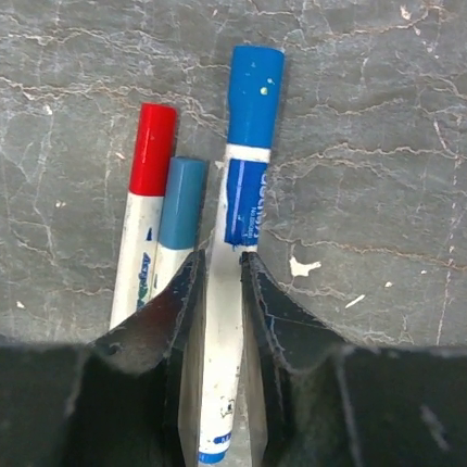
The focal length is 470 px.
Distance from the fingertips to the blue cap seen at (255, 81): fifty-seven millimetres.
